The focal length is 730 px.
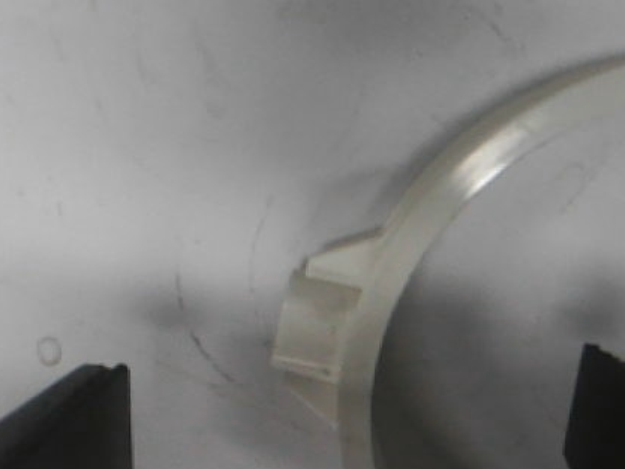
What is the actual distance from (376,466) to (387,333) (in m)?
0.03

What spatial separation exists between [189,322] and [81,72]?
51 mm

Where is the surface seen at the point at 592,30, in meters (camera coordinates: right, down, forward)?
(0.050, -0.036, 0.129)

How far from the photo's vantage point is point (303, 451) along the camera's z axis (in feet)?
0.49

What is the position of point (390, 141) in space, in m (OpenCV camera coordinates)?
(0.014, -0.017, 0.135)

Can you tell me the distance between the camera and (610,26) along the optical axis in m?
0.13

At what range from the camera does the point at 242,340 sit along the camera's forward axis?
14.4 cm

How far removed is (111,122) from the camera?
139mm

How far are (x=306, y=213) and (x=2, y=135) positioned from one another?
58 millimetres

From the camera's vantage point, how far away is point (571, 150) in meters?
0.13

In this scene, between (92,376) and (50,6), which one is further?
(50,6)

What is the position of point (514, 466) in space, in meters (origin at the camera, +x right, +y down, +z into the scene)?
(0.041, 0.047, 0.146)

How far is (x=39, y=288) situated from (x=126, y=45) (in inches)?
1.94

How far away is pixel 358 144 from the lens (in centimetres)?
13.6

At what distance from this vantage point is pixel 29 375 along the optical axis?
14.9cm

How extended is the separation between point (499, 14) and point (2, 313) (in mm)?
109

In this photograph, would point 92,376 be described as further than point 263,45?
No

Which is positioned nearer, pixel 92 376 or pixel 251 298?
pixel 92 376

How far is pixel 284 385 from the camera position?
0.477 ft

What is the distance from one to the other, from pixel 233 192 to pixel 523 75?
0.189ft

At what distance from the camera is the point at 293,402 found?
0.15 meters
